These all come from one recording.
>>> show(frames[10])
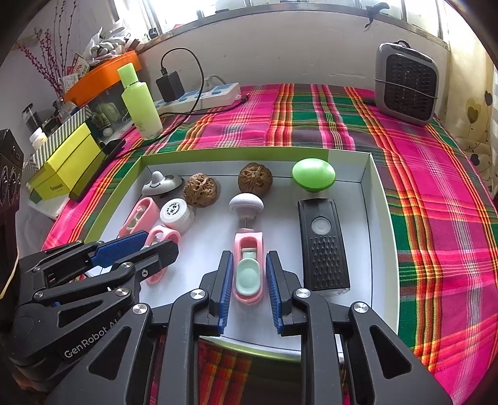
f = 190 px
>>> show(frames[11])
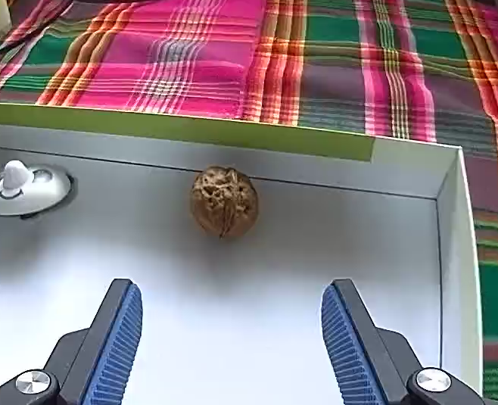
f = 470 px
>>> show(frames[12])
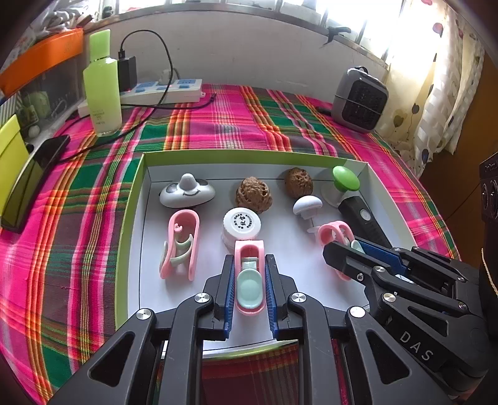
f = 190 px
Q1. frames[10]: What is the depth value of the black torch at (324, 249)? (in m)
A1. 0.105 meters

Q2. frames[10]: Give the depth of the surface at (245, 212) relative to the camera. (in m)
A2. 0.143 meters

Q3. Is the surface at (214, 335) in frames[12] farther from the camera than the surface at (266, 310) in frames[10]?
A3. Nope

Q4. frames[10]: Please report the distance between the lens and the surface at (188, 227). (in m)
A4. 0.160 meters

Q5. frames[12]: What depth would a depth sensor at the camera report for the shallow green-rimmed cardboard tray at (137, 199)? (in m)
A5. 0.123 meters

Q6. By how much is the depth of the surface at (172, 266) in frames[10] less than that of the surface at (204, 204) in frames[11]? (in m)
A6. 0.043 meters

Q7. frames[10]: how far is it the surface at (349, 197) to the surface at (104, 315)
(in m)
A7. 0.184 meters

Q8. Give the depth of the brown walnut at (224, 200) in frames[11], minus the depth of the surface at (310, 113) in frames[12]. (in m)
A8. -0.158 meters

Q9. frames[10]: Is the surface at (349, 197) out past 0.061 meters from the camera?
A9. Yep

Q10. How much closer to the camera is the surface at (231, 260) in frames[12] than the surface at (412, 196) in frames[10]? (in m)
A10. 0.021 meters

